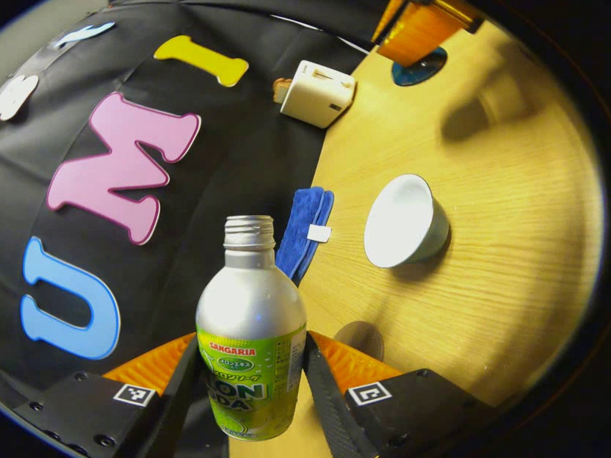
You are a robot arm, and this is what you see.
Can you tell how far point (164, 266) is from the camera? 40.3 centimeters.
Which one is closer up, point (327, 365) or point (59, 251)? Point (327, 365).
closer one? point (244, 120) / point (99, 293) Point (99, 293).
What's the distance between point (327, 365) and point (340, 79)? 64.7 centimeters.
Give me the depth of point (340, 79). 49.0 centimeters.
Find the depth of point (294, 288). 11.4 centimeters.
